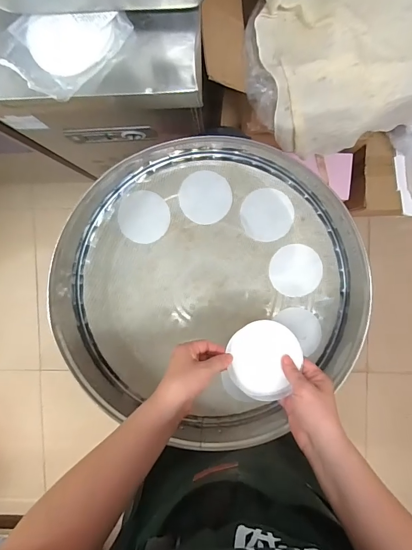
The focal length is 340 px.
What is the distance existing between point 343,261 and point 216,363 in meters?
0.323

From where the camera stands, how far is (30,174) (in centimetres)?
121.0

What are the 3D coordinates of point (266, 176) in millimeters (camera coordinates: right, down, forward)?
(111, -180, 627)

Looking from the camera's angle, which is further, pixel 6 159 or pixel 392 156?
pixel 6 159

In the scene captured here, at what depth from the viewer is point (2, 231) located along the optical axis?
129.1 cm

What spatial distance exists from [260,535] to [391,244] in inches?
45.20

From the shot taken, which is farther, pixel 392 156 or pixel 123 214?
pixel 392 156

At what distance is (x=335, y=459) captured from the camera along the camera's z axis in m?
0.381

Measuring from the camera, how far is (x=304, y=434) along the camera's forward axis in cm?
41.3

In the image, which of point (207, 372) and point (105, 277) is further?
point (105, 277)

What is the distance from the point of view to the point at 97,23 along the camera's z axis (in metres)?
0.416

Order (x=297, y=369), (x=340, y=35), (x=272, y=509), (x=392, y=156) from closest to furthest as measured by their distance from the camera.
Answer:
1. (x=272, y=509)
2. (x=297, y=369)
3. (x=340, y=35)
4. (x=392, y=156)

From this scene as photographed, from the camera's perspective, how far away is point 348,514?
36.0 centimetres

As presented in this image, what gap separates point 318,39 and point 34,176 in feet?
3.341

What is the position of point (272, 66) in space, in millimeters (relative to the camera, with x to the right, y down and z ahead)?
(119, -372, 612)

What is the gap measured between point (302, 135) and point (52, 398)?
133.7cm

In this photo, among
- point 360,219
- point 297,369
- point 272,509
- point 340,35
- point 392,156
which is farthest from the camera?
point 360,219

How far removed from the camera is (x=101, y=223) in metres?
0.648

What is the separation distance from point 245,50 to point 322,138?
239mm

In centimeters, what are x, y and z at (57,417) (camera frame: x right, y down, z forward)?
(-60.7, 58.0, 140.2)

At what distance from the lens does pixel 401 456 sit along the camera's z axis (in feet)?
4.363

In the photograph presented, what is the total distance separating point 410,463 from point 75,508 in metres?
1.450

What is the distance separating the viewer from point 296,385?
437mm
